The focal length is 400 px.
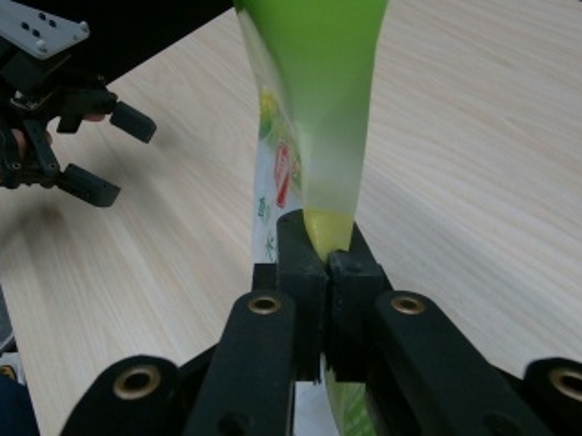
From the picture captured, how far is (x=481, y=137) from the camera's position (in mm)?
330

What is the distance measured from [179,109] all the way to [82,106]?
11.8cm

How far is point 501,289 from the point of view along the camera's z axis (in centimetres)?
25.9

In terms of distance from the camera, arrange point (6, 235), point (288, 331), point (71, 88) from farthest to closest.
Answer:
1. point (6, 235)
2. point (71, 88)
3. point (288, 331)

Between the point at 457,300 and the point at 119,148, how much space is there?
1.170 ft

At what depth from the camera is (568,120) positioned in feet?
1.055

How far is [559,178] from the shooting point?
29.5cm

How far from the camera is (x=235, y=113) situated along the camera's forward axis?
407 mm

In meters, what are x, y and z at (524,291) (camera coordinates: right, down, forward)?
(0.149, 0.047, 0.256)

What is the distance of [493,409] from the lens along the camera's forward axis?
0.049 metres

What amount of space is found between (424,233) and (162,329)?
0.678 feet

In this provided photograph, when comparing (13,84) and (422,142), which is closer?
(13,84)

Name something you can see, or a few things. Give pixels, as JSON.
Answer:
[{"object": "bag", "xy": [313, 100]}]

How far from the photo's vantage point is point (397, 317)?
0.068 m

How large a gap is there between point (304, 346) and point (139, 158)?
14.46 inches

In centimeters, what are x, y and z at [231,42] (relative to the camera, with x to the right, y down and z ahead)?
(-7.3, -21.5, 48.2)

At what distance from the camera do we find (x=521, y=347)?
0.781 ft

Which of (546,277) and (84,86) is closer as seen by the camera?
(546,277)
